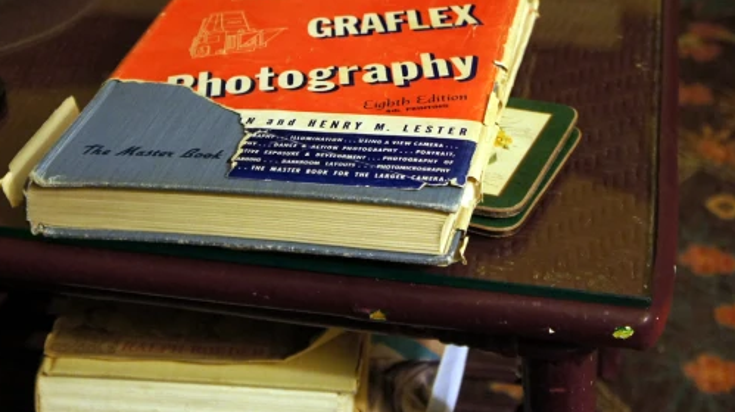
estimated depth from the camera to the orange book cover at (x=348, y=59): 30.2 in.
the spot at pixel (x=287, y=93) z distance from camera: 29.4 in.
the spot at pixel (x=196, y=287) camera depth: 28.1 in.
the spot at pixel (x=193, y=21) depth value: 32.3 in.
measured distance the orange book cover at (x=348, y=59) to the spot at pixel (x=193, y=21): 3.5 in.
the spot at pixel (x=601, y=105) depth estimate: 31.9 in.
